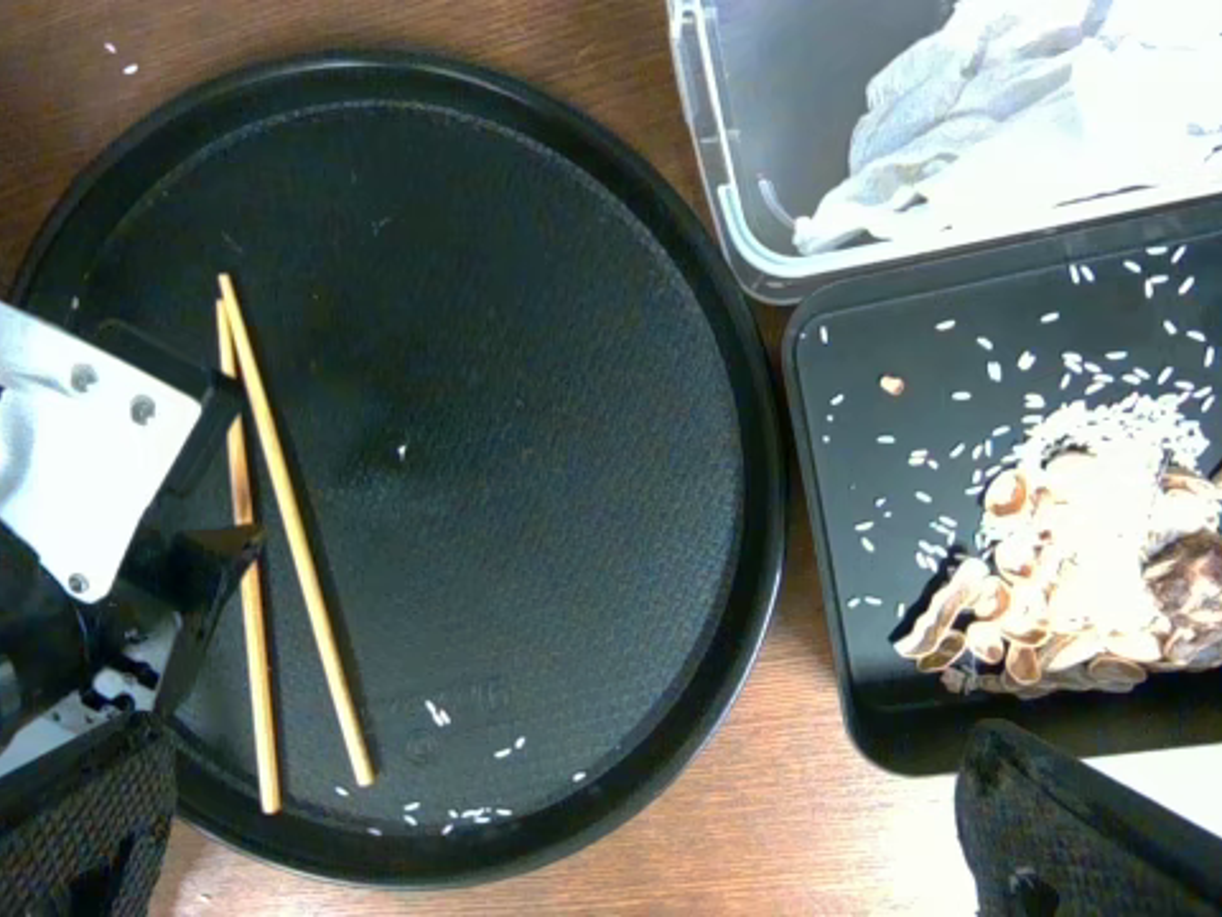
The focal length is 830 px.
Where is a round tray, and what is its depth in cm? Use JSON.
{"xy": [507, 342], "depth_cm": 35.2}
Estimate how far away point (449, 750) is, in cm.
37.8
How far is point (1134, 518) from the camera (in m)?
0.316
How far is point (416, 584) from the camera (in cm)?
37.2
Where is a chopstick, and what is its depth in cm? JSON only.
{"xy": [225, 281], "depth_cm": 37.0}
